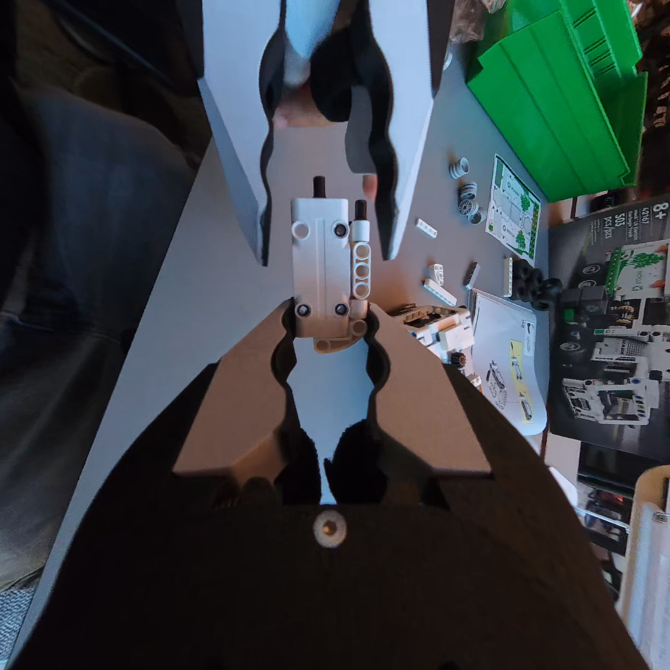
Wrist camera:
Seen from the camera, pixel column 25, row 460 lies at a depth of twenty-four centimetres.
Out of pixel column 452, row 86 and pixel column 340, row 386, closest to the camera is pixel column 340, row 386.
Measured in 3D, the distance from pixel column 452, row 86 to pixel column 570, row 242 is thirty-one centimetres.
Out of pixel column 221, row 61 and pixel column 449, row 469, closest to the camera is pixel column 449, row 469.
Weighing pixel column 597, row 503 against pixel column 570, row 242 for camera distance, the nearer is pixel column 570, row 242.
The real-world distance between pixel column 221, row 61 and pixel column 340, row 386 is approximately twenty-one centimetres.
